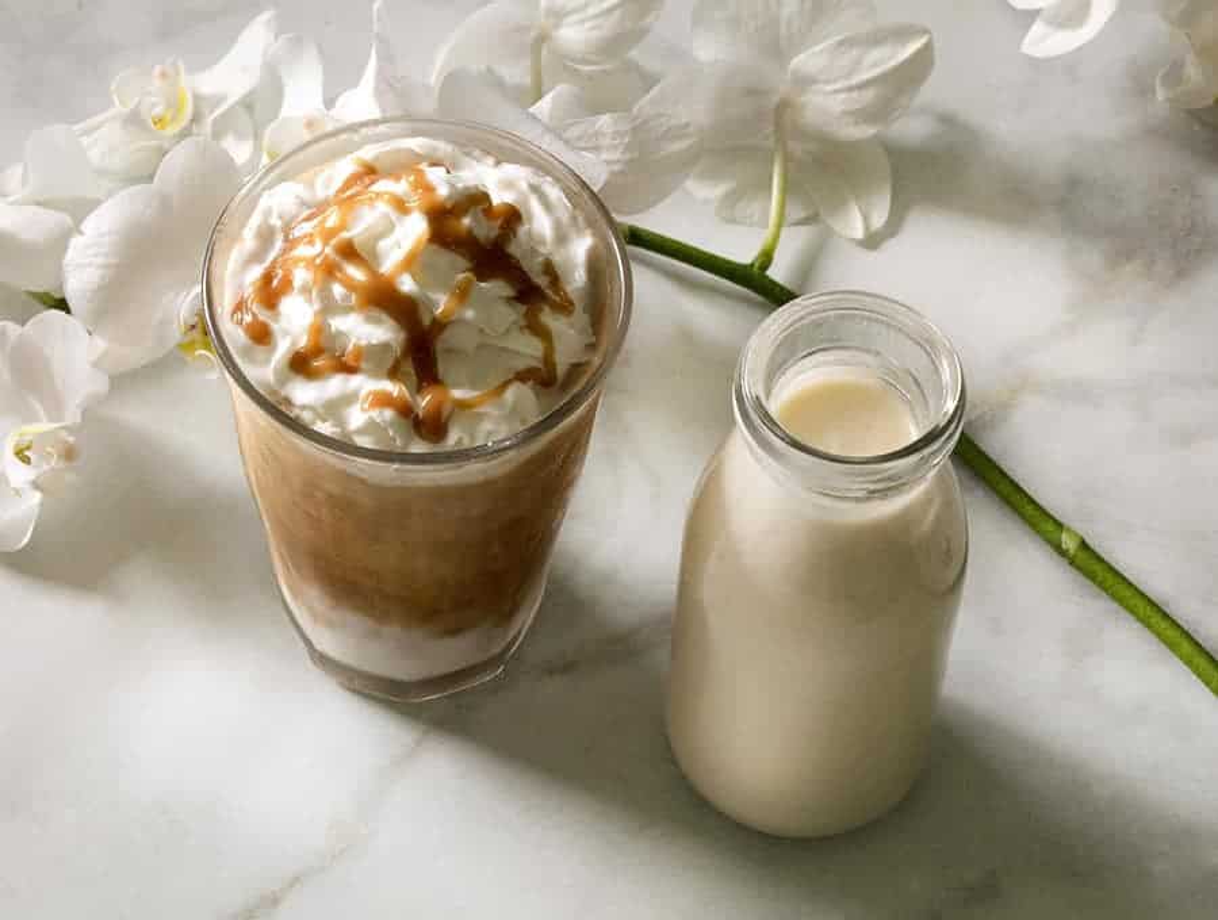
Side to side, the width of the glass milk bottle at (823, 571) is about 0.056 metres.
The breadth of the whipped cream topping at (413, 295) is about 0.074 metres.
A gripper closing on the glass rim at (449, 453) needs an opening of about 0.088 metres.
Along the camera's viewing axis, the glass milk bottle at (823, 571) is 0.543 metres out.
